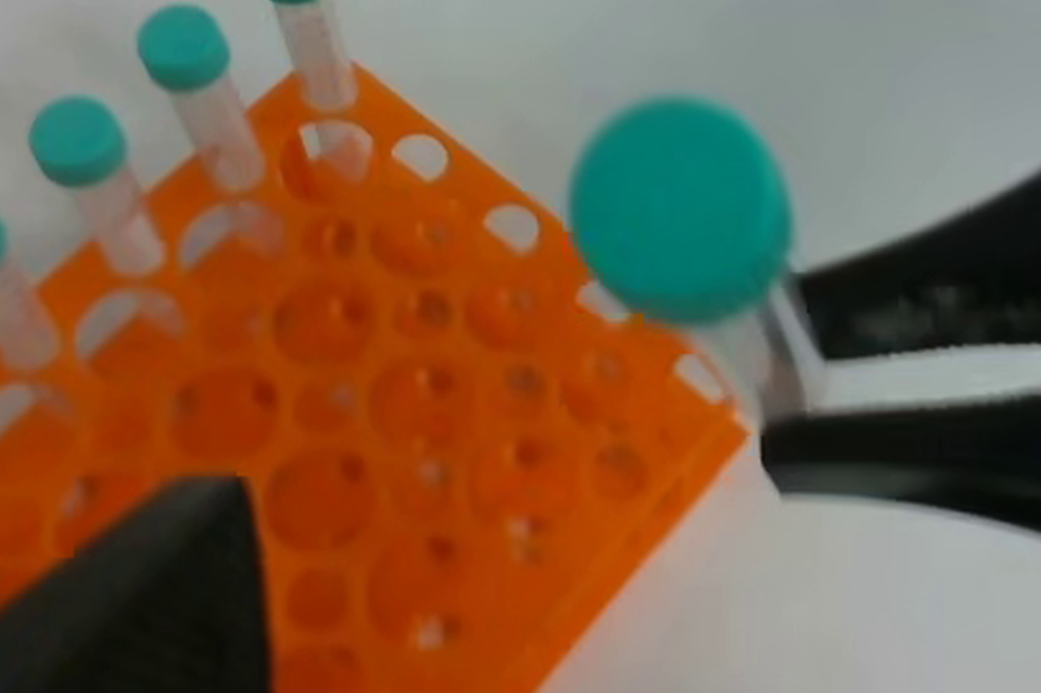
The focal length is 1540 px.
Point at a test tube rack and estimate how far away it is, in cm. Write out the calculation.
Location: (400, 482)
Edge pixels: (43, 282), (531, 692)
Size in the image = sqrt((531 - 43)^2 + (692 - 282)^2) = 637 px
Real size: about 15.4 cm
Depth = focal length * real size / size in the image = 1540 * 15.4 / 637 = 37.2 cm
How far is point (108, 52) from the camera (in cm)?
48.3
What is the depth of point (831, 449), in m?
0.217
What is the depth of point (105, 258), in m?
0.378
